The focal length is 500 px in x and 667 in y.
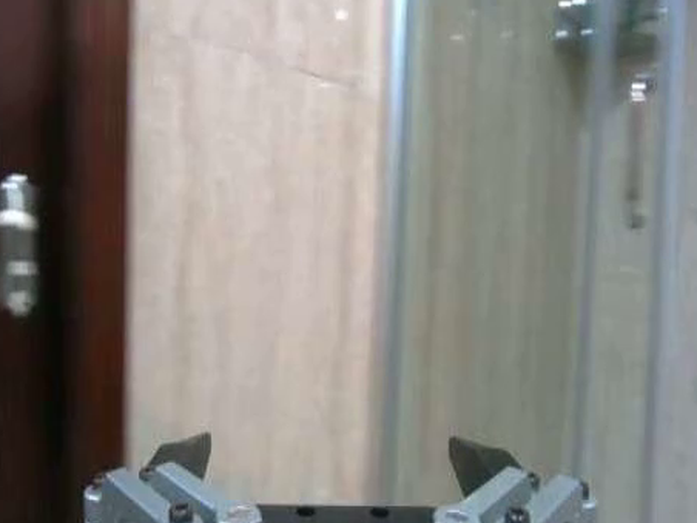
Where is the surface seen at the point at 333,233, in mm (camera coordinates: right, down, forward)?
(-30, -39, 971)

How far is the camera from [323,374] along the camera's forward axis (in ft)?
3.157

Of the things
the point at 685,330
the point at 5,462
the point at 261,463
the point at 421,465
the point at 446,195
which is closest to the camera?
the point at 5,462

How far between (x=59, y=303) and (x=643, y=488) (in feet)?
4.801

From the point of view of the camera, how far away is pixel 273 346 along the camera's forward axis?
2.916ft

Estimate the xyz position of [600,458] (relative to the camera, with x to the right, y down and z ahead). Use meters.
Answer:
(0.716, 0.424, 1.487)

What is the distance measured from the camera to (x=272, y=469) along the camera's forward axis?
35.16 inches

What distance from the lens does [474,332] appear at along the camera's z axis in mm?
978

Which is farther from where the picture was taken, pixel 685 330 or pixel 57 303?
pixel 685 330

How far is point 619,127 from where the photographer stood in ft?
4.864

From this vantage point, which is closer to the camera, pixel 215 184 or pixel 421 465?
pixel 215 184

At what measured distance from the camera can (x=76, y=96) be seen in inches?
26.72

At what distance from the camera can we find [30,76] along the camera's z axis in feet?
2.346

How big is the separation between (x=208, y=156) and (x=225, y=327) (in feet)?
0.698

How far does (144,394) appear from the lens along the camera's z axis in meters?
0.744

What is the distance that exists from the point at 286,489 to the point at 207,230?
38.6 cm

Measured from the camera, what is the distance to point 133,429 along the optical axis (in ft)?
2.410

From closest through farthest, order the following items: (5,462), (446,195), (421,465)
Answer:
(5,462), (446,195), (421,465)

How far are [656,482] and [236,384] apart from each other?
1.172m

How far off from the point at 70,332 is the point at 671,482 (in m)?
1.455

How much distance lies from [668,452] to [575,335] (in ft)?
1.027

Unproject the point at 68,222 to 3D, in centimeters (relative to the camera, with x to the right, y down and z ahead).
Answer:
(-40.8, -4.2, 70.4)
